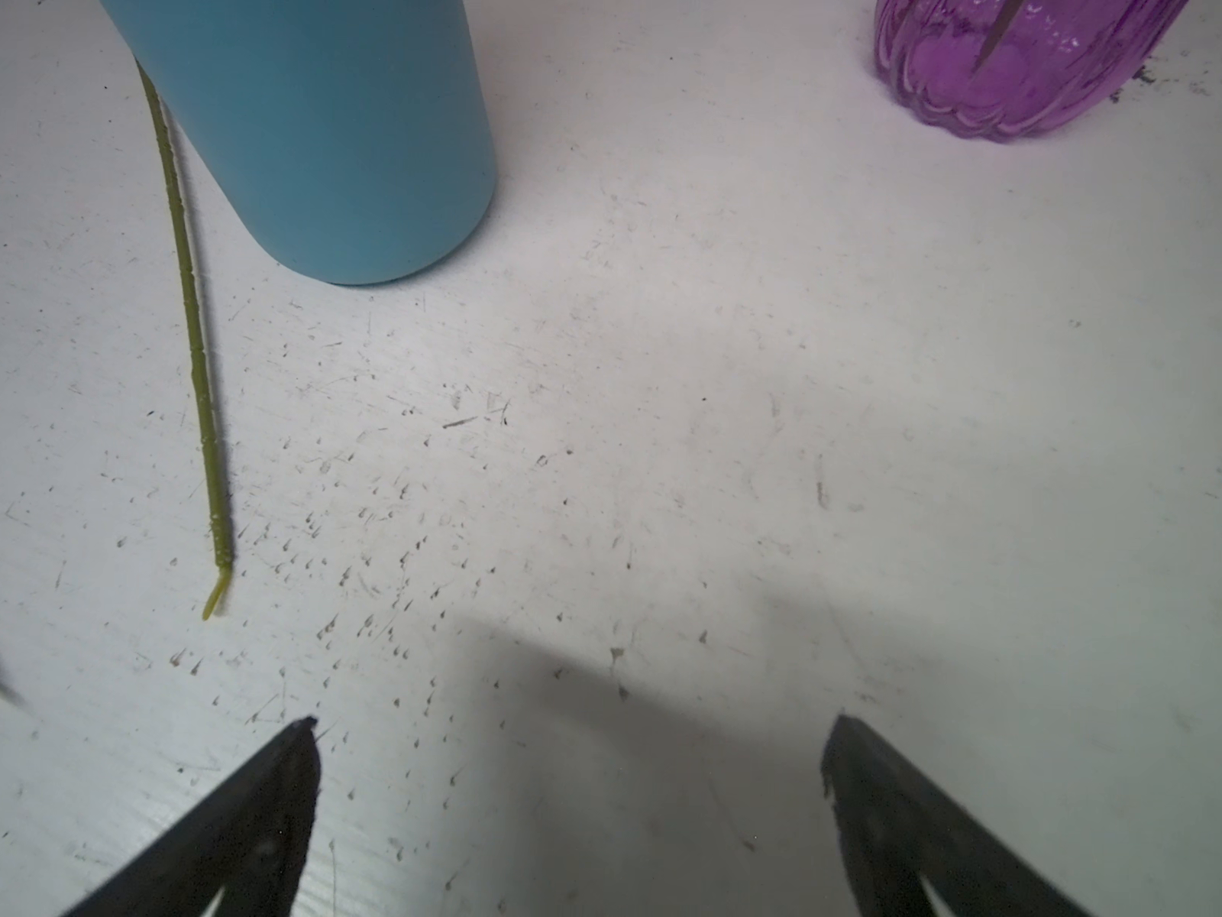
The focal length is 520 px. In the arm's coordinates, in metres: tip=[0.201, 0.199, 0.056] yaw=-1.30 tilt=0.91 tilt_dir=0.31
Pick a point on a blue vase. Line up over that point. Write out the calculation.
Blue vase: at (321, 100)
Where the gripper would land: (580, 733)
Error right in the picture: about -0.067 m
Error up in the picture: about 0.145 m
Picture right, in the arm's axes = (cos(yaw), sin(yaw)) = (cos(-1.30), sin(-1.30)) = (0.267, -0.964)
Picture up, in the arm's axes = (-sin(yaw), cos(yaw)) = (0.964, 0.267)
Move = error right * picture right + error up * picture up = -0.067 * (0.267, -0.964) + 0.145 * (0.964, 0.267) = (0.122, 0.103) m
New position = tip + move = (0.201, 0.199) + (0.122, 0.103) = (0.323, 0.302) m
Length of the move = sqrt(0.122^2 + 0.103^2) = 0.160 m
Lined up to begin with (within 0.02 m)? 0.160 >= 0.02, so no
